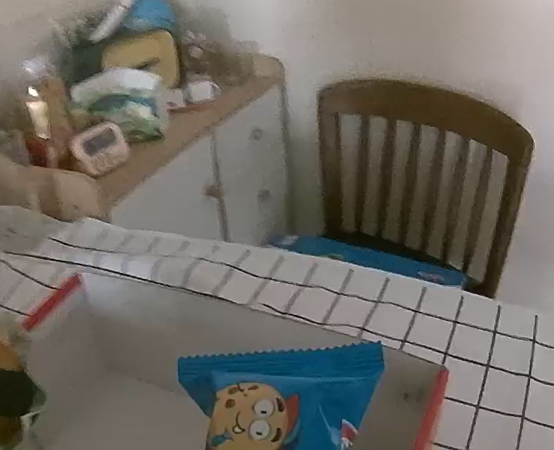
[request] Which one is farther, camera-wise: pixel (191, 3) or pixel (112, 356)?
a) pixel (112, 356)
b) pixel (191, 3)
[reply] b) pixel (191, 3)
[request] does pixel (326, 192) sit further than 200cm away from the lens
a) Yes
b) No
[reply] b) No
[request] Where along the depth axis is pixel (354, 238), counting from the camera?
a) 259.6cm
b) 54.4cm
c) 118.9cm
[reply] c) 118.9cm
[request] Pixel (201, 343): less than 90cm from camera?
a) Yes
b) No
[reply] a) Yes
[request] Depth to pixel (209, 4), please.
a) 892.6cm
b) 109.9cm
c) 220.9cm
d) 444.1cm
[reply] b) 109.9cm
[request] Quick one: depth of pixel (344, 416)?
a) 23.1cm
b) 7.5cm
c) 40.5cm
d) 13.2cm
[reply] d) 13.2cm
